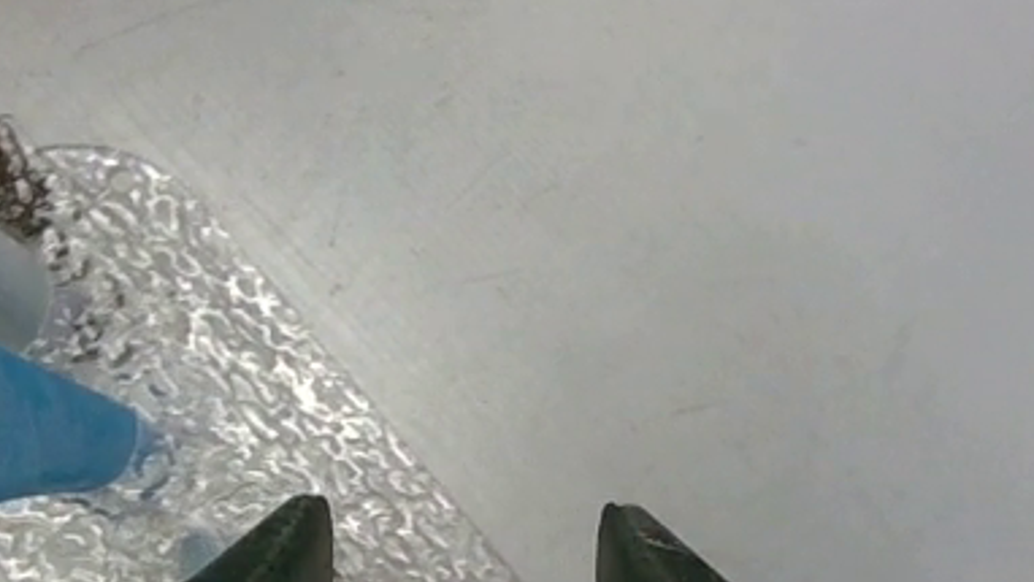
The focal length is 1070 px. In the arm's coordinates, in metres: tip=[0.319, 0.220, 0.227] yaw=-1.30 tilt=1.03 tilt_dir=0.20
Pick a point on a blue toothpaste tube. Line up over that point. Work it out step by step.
Blue toothpaste tube: pixel (4, 429)
Going straight down, the gripper lands at: (401, 545)
Error right in the picture ≈ -0.092 m
Error up in the picture ≈ 0.023 m
Picture right, in the arm's axes = (cos(yaw), sin(yaw)) = (cos(-1.30), sin(-1.30)) = (0.267, -0.964)
Picture up, in the arm's axes = (-sin(yaw), cos(yaw)) = (0.964, 0.267)
Move = error right * picture right + error up * picture up = -0.092 * (0.267, -0.964) + 0.023 * (0.964, 0.267) = (-0.002, 0.095) m
Target = tip + move = (0.319, 0.220) + (-0.002, 0.095) = (0.317, 0.315) m
Distance to move = sqrt((-0.002)^2 + 0.095^2) = 0.095 m
Already lined up (within 0.02 m)? 0.095 >= 0.02, so no
